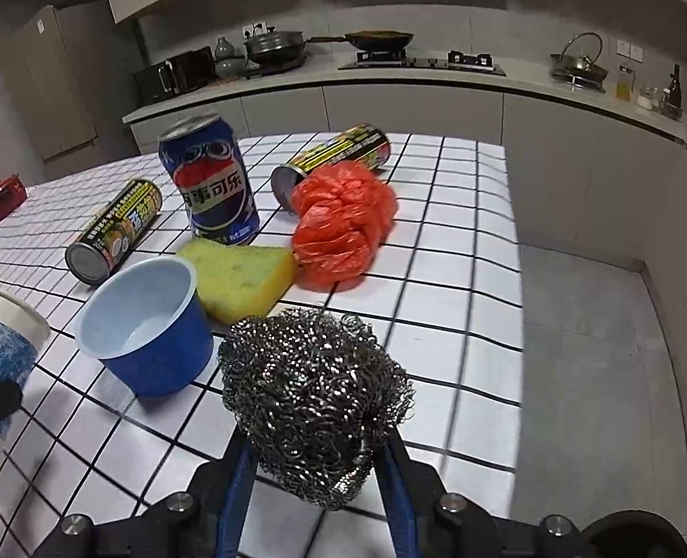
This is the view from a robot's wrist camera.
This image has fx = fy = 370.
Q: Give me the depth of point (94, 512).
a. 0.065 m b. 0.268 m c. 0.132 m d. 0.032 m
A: c. 0.132 m
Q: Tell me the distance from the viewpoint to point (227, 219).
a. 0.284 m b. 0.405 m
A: a. 0.284 m
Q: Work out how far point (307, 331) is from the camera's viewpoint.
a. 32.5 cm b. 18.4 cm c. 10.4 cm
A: c. 10.4 cm
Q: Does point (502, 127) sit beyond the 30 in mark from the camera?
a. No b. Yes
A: b. Yes
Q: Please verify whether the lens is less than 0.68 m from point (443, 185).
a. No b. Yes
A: b. Yes
